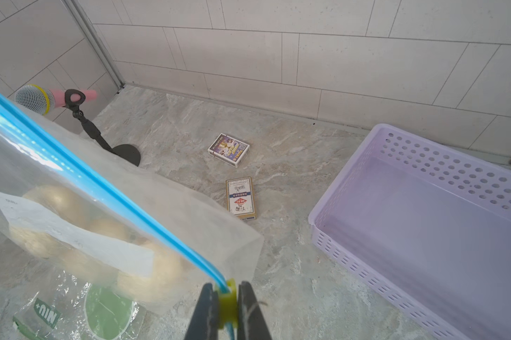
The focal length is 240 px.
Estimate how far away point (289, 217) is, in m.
0.48
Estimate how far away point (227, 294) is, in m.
0.08
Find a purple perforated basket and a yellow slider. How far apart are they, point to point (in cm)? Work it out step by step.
Purple perforated basket: pixel (446, 226), depth ≈ 41.1 cm
Yellow slider: pixel (225, 303), depth ≈ 8.4 cm
Difference across the image ≈ 39.1 cm
Depth difference = 41.1 - 8.4 = 32.7 cm
Total distance = √(difference across the image² + depth difference²) = √(39.1² + 32.7²) = 51.0 cm
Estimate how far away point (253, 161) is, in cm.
57.6
